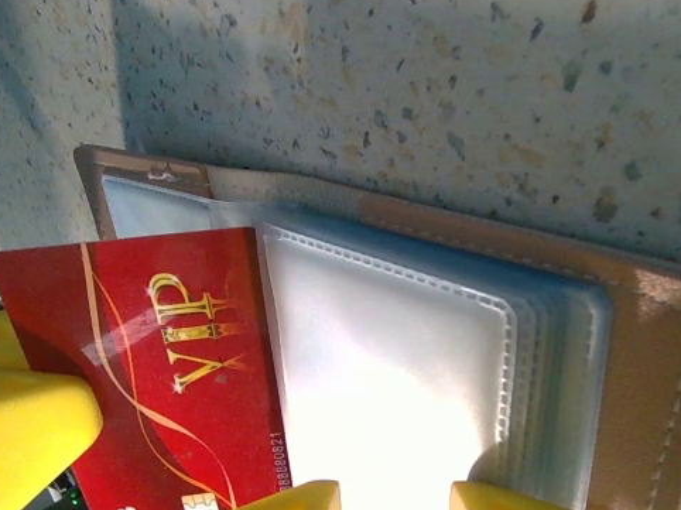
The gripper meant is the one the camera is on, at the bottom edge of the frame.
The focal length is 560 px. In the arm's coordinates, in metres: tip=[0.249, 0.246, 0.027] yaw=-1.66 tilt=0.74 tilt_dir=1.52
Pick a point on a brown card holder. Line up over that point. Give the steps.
Brown card holder: at (674, 314)
Going straight down, the gripper lands at: (421, 486)
Gap right in the image ≈ 0.030 m
Gap up in the image ≈ 0.041 m
Image right, in the arm's axes = (cos(yaw), sin(yaw)) = (cos(-1.66), sin(-1.66)) = (-0.089, -0.996)
Image up, in the arm's axes = (-sin(yaw), cos(yaw)) = (0.996, -0.089)
Move = gap right · image right + gap up · image up = 0.030 · (-0.089, -0.996) + 0.041 · (0.996, -0.089) = (0.038, -0.034) m
Goal = tip + move = (0.249, 0.246) + (0.038, -0.034) = (0.287, 0.212) m
Distance to move = √(0.038² + (-0.034)²) = 0.051 m
Lined up before moving (within 0.02 m)? 0.051 ≥ 0.02, so no
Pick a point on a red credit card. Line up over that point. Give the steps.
Red credit card: at (156, 318)
Going straight down, the gripper lands at: (421, 486)
Gap right in the image ≈ -0.058 m
Gap up in the image ≈ 0.019 m
Image right, in the arm's axes = (cos(yaw), sin(yaw)) = (cos(-1.66), sin(-1.66)) = (-0.089, -0.996)
Image up, in the arm's axes = (-sin(yaw), cos(yaw)) = (0.996, -0.089)
Move = gap right · image right + gap up · image up = -0.058 · (-0.089, -0.996) + 0.019 · (0.996, -0.089) = (0.024, 0.056) m
Goal = tip + move = (0.249, 0.246) + (0.024, 0.056) = (0.273, 0.302) m
Distance to move = √(0.024² + 0.056²) = 0.061 m
Lined up before moving (within 0.02 m)? 0.061 ≥ 0.02, so no
